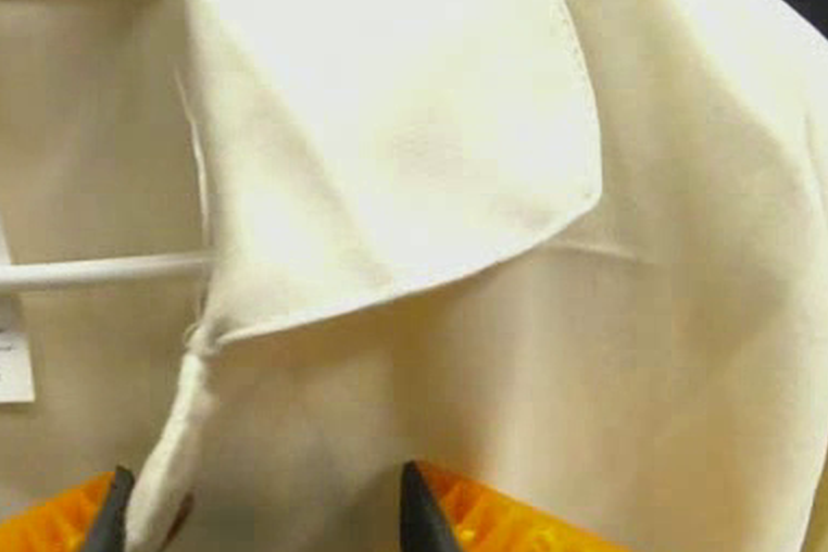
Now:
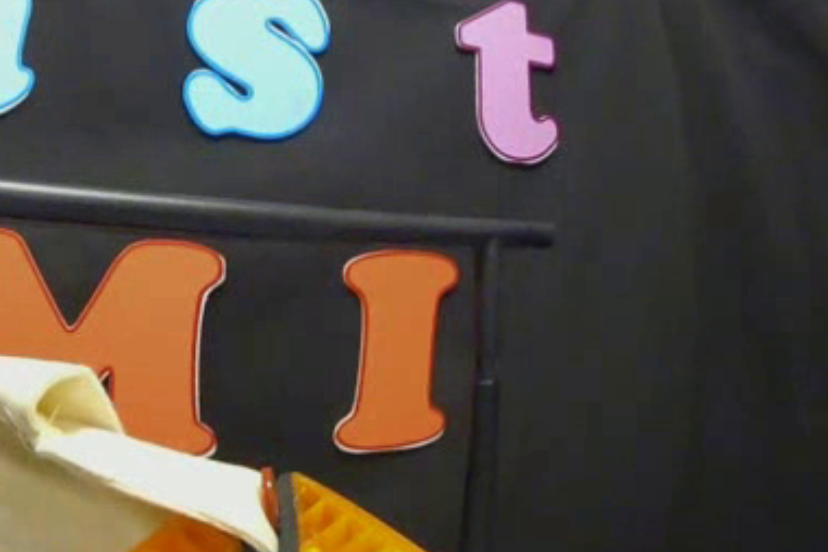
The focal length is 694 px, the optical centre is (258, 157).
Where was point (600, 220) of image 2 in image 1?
out of view
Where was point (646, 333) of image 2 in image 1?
hidden
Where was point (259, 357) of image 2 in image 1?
hidden
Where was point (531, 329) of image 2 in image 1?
hidden
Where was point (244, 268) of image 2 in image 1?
out of view
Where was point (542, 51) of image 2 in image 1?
out of view
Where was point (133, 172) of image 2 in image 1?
out of view
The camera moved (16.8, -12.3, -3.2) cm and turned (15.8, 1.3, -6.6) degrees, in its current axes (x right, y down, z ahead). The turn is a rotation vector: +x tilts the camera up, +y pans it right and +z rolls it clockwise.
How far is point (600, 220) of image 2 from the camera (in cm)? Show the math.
Match in image 1: out of view, so can't triangulate
Estimated depth ~ 101.1 cm
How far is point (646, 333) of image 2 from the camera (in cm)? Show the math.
Match in image 1: hidden, so can't triangulate
Estimated depth ~ 97.7 cm
